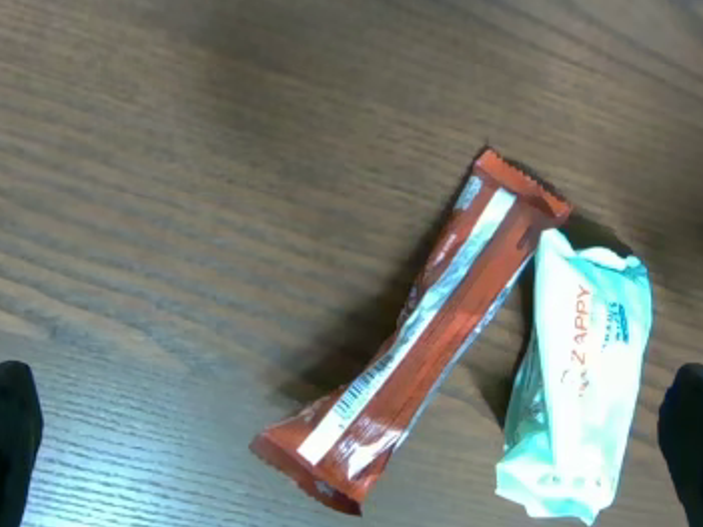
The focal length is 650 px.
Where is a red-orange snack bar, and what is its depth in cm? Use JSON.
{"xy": [329, 447], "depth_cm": 25.6}
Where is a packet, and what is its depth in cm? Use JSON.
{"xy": [569, 417], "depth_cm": 26.2}
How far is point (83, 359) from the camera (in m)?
0.276
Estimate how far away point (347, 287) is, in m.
0.301
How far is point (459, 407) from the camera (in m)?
0.303
